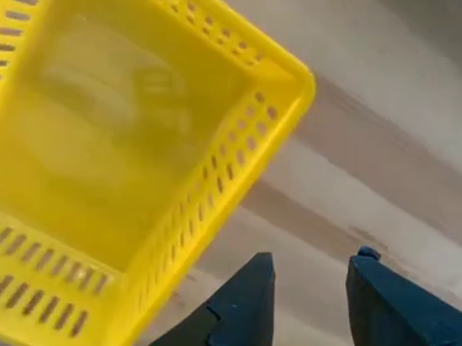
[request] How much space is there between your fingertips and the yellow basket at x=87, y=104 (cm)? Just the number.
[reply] 13.6
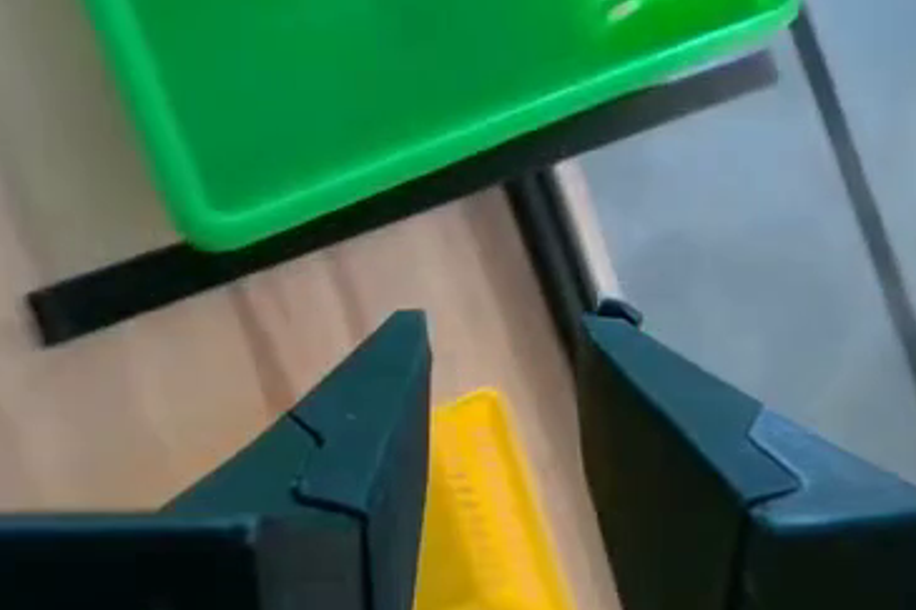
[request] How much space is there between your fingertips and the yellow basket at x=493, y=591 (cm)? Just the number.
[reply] 28.9
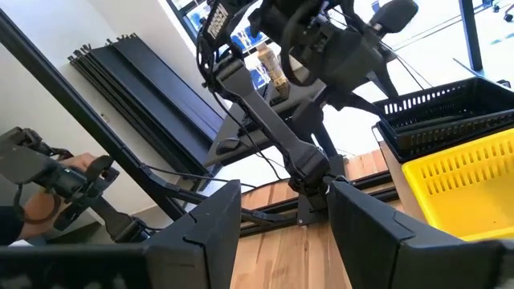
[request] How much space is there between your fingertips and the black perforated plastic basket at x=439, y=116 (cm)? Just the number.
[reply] 41.0
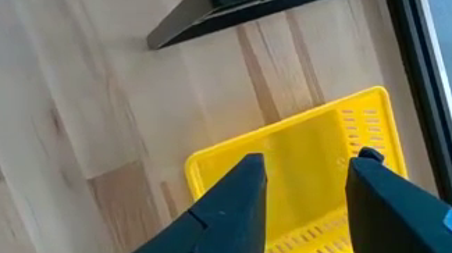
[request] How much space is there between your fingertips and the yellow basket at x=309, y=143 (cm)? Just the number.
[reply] 25.9
